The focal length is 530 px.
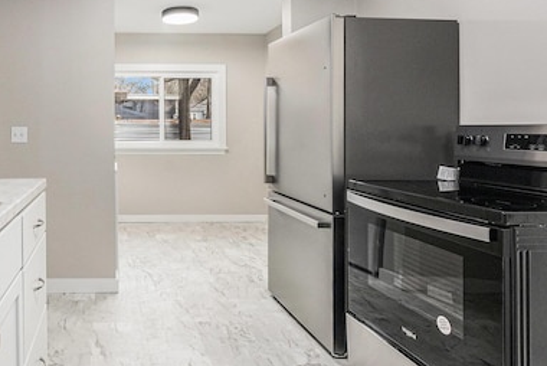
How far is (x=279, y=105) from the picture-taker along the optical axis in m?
3.20

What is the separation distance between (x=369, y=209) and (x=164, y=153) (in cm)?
458

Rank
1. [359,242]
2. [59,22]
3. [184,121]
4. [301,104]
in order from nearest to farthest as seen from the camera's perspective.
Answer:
[359,242], [301,104], [59,22], [184,121]

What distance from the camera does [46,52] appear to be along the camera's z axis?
3.43 m

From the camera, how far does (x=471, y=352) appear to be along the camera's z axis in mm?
1731

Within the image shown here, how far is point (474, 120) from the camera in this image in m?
2.64

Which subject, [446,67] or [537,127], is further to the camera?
[446,67]

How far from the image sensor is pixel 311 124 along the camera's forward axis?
2.77m

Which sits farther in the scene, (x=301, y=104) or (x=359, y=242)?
(x=301, y=104)

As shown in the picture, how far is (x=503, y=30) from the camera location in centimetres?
244

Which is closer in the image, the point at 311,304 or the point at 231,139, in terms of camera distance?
the point at 311,304

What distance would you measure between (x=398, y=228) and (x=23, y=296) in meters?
1.35

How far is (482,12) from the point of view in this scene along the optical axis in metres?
2.56

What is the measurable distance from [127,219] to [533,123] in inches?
201

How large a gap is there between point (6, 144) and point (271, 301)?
2.06 meters

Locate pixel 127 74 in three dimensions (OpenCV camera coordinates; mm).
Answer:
(-1796, -1336, 6341)

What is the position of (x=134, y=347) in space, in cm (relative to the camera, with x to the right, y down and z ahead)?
(-71, 84, 273)

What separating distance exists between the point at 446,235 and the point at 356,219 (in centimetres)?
63

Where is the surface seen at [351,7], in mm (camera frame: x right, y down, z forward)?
(545, -1231, 3752)

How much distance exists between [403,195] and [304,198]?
0.94m

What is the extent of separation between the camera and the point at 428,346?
1934mm

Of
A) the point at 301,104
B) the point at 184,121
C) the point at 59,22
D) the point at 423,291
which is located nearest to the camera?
the point at 423,291

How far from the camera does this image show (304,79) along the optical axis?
2839 mm
